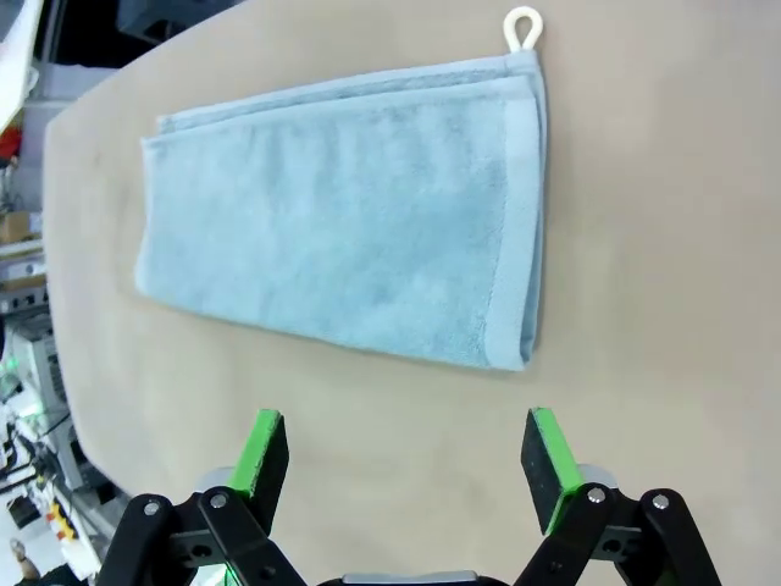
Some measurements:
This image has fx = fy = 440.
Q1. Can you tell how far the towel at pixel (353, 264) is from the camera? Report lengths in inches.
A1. Around 11.2 in.

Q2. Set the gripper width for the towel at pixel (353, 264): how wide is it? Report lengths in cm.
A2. Around 17.9 cm.

